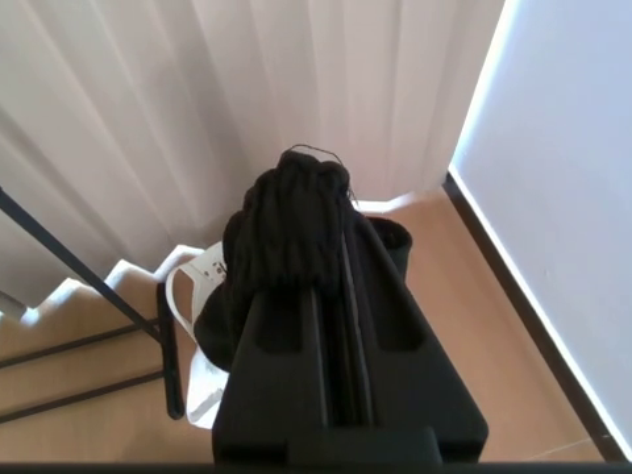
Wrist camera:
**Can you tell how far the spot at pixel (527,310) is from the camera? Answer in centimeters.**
121 cm

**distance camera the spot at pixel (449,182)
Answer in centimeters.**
144 cm

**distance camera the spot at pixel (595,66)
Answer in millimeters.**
779 mm

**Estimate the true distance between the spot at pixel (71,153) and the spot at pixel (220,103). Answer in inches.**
14 in

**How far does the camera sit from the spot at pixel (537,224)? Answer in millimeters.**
1064 mm

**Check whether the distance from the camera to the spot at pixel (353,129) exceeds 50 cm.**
yep

